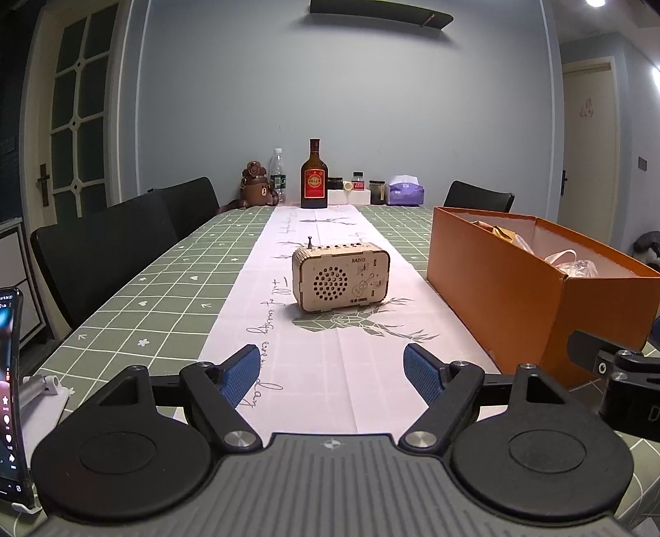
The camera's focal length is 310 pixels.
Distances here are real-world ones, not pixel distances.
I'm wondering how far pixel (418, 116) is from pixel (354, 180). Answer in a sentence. Measured point to point, pixel (354, 180) and pixel (418, 116) are 41.6 cm apart.
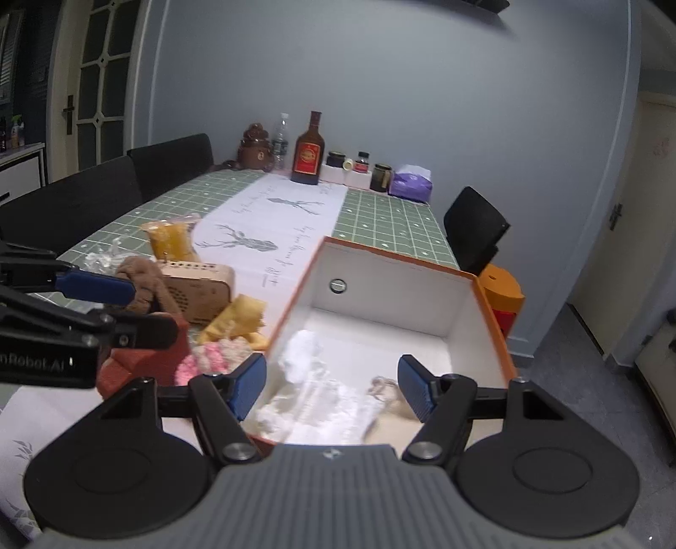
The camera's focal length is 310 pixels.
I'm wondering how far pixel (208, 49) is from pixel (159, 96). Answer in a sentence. Measured point to point, pixel (159, 96) and pixel (208, 49) are 30.9 cm apart.
